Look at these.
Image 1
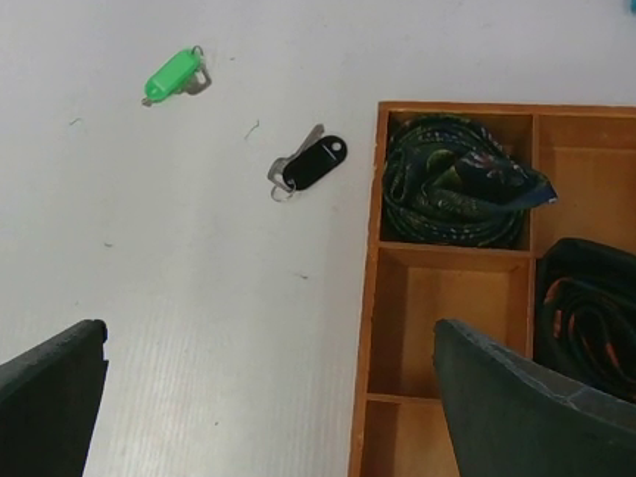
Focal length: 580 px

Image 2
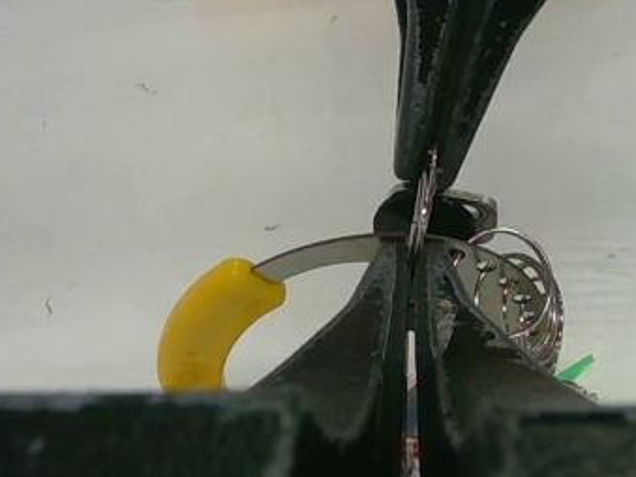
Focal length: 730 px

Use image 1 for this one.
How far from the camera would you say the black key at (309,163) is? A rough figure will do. 39 centimetres
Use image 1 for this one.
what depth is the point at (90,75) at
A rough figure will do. 43 centimetres
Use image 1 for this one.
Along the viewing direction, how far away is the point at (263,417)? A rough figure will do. 36 centimetres
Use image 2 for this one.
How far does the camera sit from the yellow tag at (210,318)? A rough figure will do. 18 centimetres
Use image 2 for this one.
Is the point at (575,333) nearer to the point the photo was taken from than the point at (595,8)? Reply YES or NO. YES
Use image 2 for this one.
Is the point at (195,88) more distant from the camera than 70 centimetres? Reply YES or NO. NO
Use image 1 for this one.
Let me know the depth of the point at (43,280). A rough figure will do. 39 centimetres
